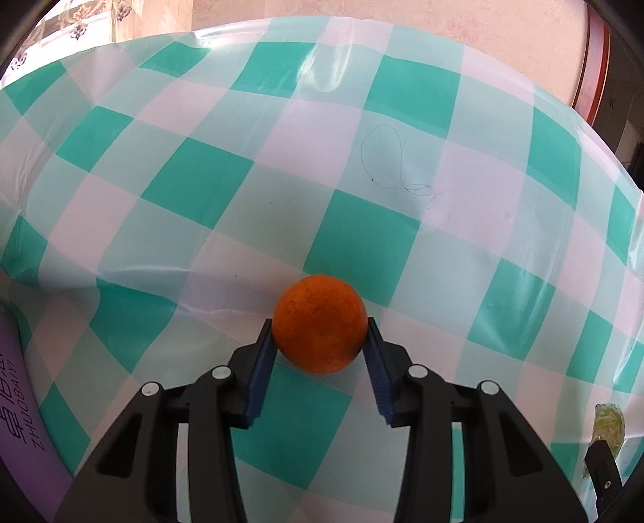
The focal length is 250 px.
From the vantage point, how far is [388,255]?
0.475 feet

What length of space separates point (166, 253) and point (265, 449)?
0.379 ft

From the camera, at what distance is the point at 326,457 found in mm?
94

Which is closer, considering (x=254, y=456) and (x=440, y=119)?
(x=254, y=456)

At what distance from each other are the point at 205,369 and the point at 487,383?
131 millimetres

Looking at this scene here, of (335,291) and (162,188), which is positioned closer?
(335,291)

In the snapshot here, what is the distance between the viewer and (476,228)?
12.8 centimetres

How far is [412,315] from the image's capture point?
0.14 metres

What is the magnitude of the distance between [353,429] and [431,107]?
0.19 metres

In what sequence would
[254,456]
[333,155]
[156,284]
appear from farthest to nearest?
[333,155]
[156,284]
[254,456]

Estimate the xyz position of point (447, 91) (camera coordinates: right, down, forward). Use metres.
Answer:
(0.082, -0.113, 0.117)

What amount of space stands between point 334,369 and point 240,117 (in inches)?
6.77

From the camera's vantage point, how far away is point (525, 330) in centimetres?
12.1

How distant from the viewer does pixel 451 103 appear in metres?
0.12

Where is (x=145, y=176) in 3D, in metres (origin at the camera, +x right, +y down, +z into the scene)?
(-0.114, -0.057, 0.124)

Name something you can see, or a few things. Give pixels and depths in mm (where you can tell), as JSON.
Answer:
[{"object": "wrapped green fruit", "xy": [609, 422]}, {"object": "checked tablecloth", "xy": [192, 176], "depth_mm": 135}, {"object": "orange", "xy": [317, 326], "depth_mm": 99}, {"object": "pen scribble", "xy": [402, 160], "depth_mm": 136}]

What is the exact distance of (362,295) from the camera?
14.6 cm

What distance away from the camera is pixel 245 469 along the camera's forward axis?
0.09m
